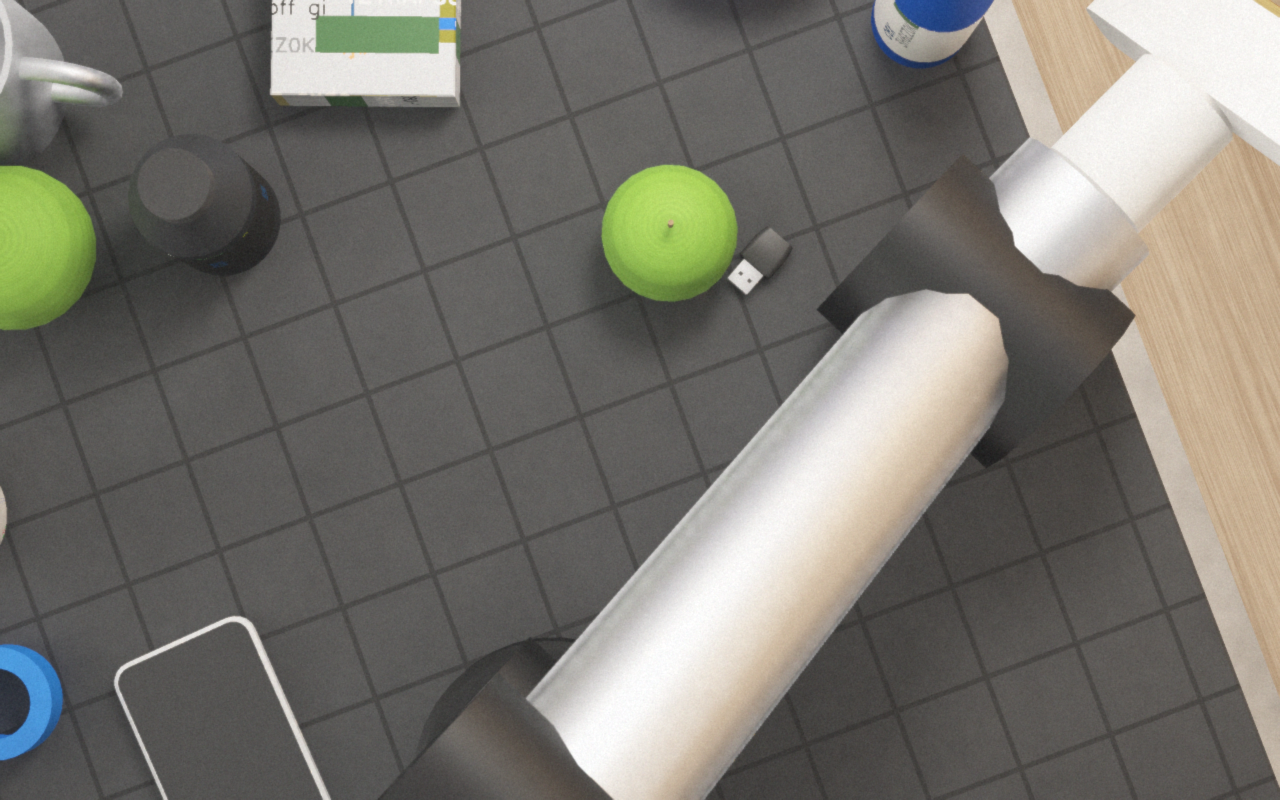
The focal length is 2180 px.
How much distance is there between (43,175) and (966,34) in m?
0.416

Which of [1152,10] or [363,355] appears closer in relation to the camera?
[1152,10]

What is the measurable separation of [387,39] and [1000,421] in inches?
12.85

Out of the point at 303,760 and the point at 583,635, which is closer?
the point at 583,635

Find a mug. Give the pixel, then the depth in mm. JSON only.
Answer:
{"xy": [33, 89], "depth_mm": 966}

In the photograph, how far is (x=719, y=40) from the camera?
1.022 meters

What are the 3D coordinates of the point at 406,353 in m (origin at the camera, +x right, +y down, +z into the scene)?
(-0.109, -0.022, 1.015)

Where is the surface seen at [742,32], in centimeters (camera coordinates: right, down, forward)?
(4.8, -17.2, 102.2)

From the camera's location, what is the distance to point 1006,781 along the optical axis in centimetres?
100.5

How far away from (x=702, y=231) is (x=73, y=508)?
1.047 ft

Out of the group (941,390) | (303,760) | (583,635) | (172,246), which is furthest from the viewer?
(303,760)

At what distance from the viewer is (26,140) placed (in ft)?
3.251

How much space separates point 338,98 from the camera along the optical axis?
100.0 centimetres

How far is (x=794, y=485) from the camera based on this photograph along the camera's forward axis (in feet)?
2.725

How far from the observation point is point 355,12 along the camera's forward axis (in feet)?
3.262

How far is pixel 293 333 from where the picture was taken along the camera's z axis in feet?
3.331

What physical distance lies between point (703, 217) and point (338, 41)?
0.187 m

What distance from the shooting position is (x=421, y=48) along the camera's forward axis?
3.259ft
